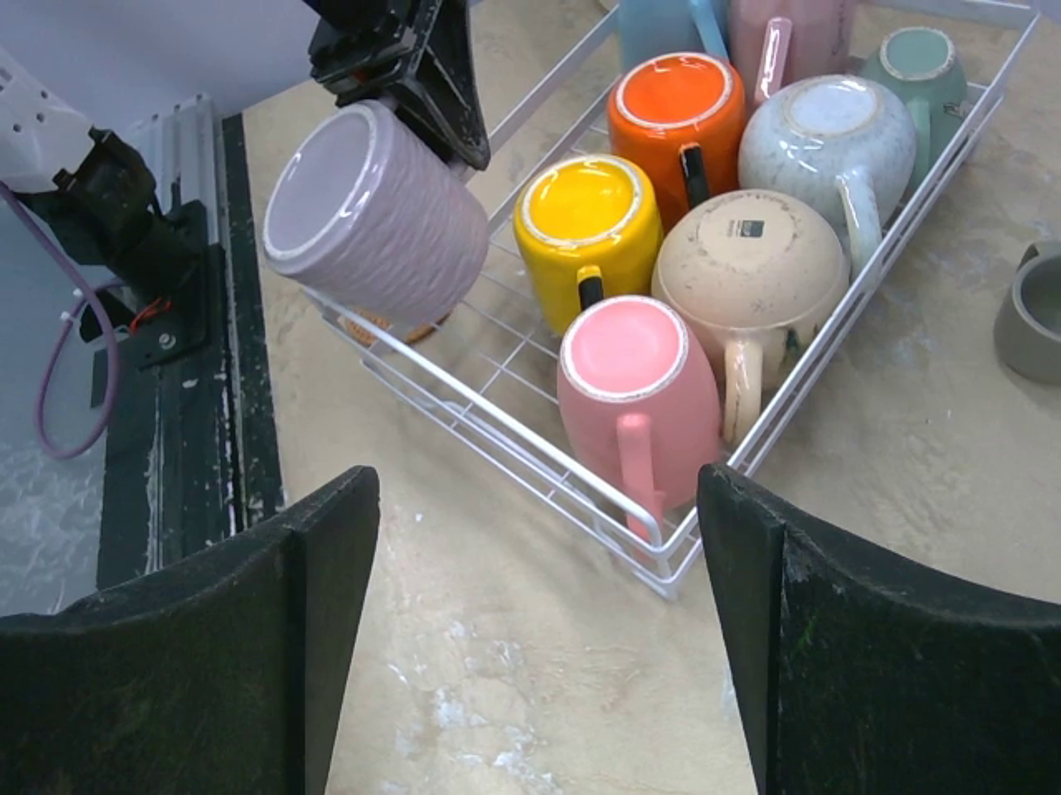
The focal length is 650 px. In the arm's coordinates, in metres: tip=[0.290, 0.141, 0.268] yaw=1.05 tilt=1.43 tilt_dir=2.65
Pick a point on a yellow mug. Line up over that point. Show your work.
Yellow mug: pixel (587, 214)
Where the gripper would land: (653, 658)
Gap right in the image: about -0.003 m
Gap up in the image: about 0.214 m
Image right, in the arm's axes = (cos(yaw), sin(yaw)) = (cos(1.05), sin(1.05)) = (0.498, 0.867)
Image up, in the arm's axes = (-sin(yaw), cos(yaw)) = (-0.867, 0.498)
Move = gap right * image right + gap up * image up = -0.003 * (0.498, 0.867) + 0.214 * (-0.867, 0.498) = (-0.187, 0.104) m
Goal = tip + move = (0.290, 0.141) + (-0.187, 0.104) = (0.103, 0.245) m
Distance to move = sqrt((-0.187)^2 + 0.104^2) = 0.214 m
Already lined up (within 0.02 m)? 0.214 >= 0.02, so no
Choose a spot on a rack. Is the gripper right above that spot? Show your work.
Rack: pixel (488, 404)
Where the gripper would land: (653, 658)
Gap right in the image: about -0.055 m
Gap up in the image: about 0.095 m
Image right, in the arm's axes = (cos(yaw), sin(yaw)) = (cos(1.05), sin(1.05)) = (0.498, 0.867)
Image up, in the arm's axes = (-sin(yaw), cos(yaw)) = (-0.867, 0.498)
Move = gap right * image right + gap up * image up = -0.055 * (0.498, 0.867) + 0.095 * (-0.867, 0.498) = (-0.110, 0.000) m
Goal = tip + move = (0.290, 0.141) + (-0.110, 0.000) = (0.180, 0.141) m
Distance to move = sqrt((-0.110)^2 + 0.000^2) = 0.110 m
Lined up (within 0.02 m)? 0.110 >= 0.02, so no
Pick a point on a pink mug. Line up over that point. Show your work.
Pink mug: pixel (635, 380)
Where the gripper would land: (653, 658)
Gap right in the image: about 0.016 m, after correcting for the viewing angle (in raw pixels, the point is left of the landing spot)
Gap up in the image: about 0.091 m
Image right, in the arm's axes = (cos(yaw), sin(yaw)) = (cos(1.05), sin(1.05)) = (0.498, 0.867)
Image up, in the arm's axes = (-sin(yaw), cos(yaw)) = (-0.867, 0.498)
Move = gap right * image right + gap up * image up = 0.016 * (0.498, 0.867) + 0.091 * (-0.867, 0.498) = (-0.071, 0.059) m
Goal = tip + move = (0.290, 0.141) + (-0.071, 0.059) = (0.219, 0.200) m
Distance to move = sqrt((-0.071)^2 + 0.059^2) = 0.092 m
Already lined up (within 0.02 m)? 0.092 >= 0.02, so no
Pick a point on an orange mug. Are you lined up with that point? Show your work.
Orange mug: pixel (680, 103)
Where the gripper would land: (653, 658)
Gap right in the image: about 0.057 m
Gap up in the image: about 0.290 m
Image right, in the arm's axes = (cos(yaw), sin(yaw)) = (cos(1.05), sin(1.05)) = (0.498, 0.867)
Image up, in the arm's axes = (-sin(yaw), cos(yaw)) = (-0.867, 0.498)
Move = gap right * image right + gap up * image up = 0.057 * (0.498, 0.867) + 0.290 * (-0.867, 0.498) = (-0.223, 0.194) m
Goal = tip + move = (0.290, 0.141) + (-0.223, 0.194) = (0.067, 0.335) m
Distance to move = sqrt((-0.223)^2 + 0.194^2) = 0.296 m
Lined up (within 0.02 m)? 0.296 >= 0.02, so no
